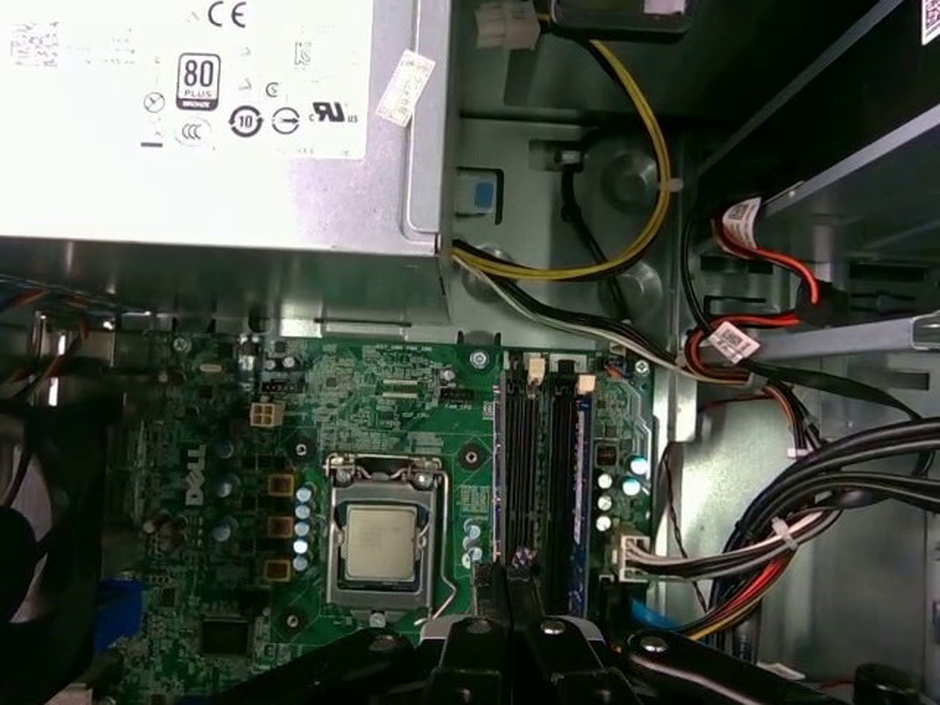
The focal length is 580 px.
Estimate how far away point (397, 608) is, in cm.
25.0
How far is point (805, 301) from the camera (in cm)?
19.0
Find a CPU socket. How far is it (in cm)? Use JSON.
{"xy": [384, 558], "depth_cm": 25.0}
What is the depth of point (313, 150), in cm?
11.9
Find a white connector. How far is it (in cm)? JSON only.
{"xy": [507, 25], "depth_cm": 18.4}
